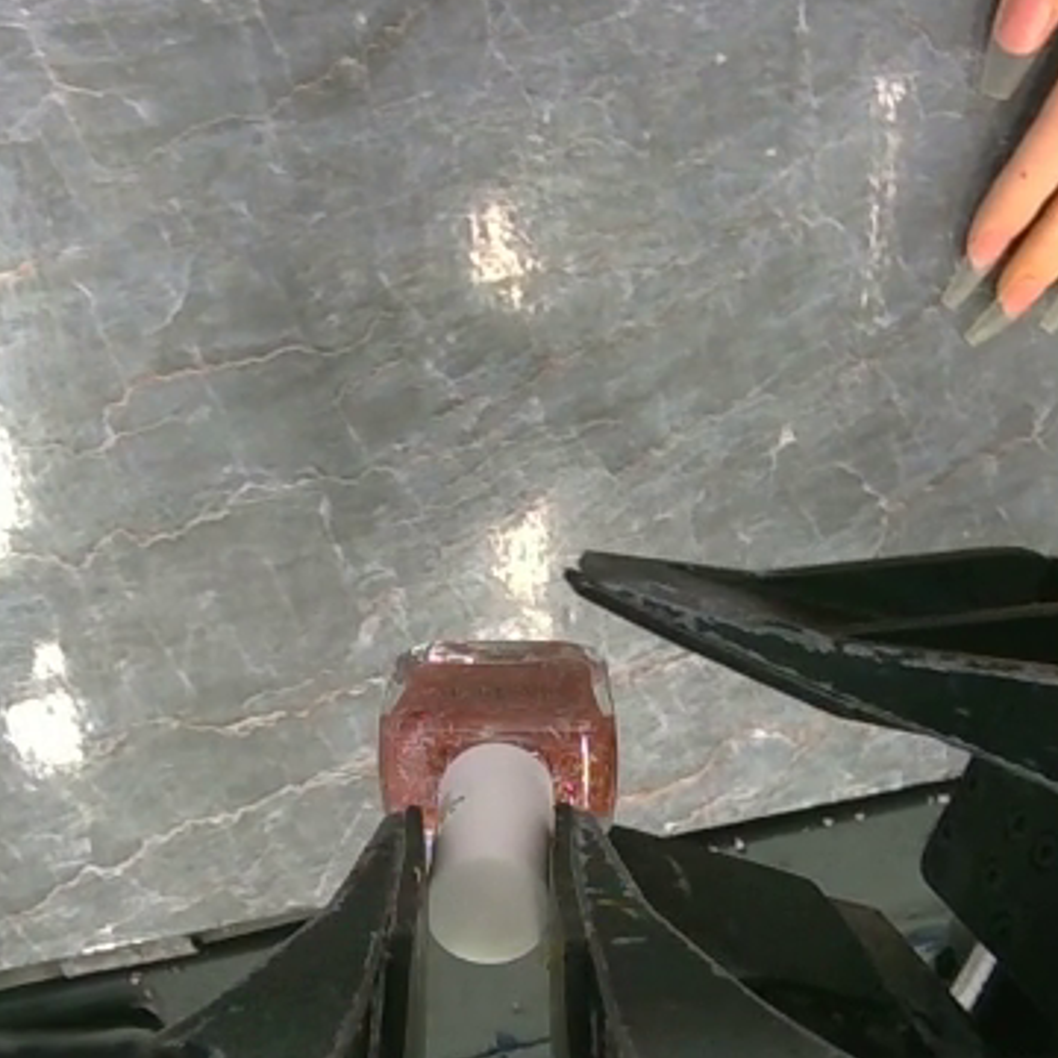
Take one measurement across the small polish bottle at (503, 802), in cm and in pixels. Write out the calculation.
Physical span ~ 3.6 cm
Opposite edges: (386, 802), (615, 802)
Apparent span = 615 - 386 = 229 px
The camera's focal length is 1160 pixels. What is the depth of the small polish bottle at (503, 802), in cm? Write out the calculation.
Distance = focal length * physical span / apparent span = 1160 * 3.6 / 229 = 18.2 cm
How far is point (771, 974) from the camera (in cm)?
16.4
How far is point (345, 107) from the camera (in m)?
0.255
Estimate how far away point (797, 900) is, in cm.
19.4
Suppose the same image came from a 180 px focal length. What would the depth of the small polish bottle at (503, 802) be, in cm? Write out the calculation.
Distance = focal length * physical span / apparent span = 180 * 3.6 / 229 = 2.8 cm
